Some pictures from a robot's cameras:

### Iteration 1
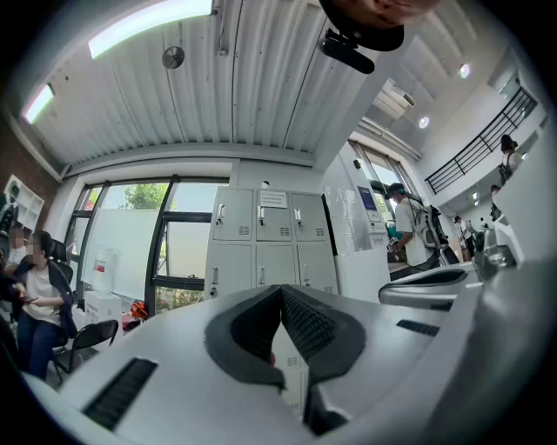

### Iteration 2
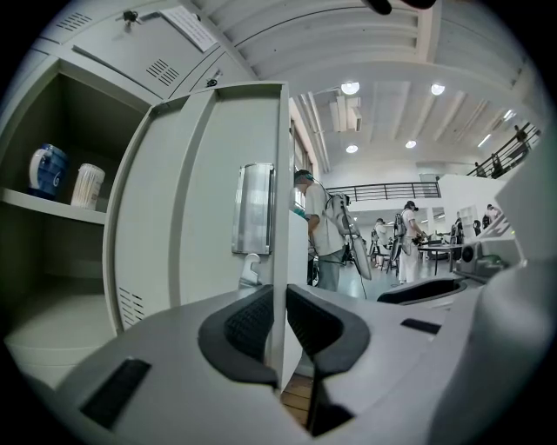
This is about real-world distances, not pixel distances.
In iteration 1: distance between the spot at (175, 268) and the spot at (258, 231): 1332 mm
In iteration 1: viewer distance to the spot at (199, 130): 1338 mm
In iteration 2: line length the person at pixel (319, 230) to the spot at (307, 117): 3816 mm
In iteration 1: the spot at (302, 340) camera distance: 74 mm
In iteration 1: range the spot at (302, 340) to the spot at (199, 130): 2073 mm
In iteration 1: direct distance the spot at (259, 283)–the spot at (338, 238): 724 mm
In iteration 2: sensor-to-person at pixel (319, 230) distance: 1033 mm
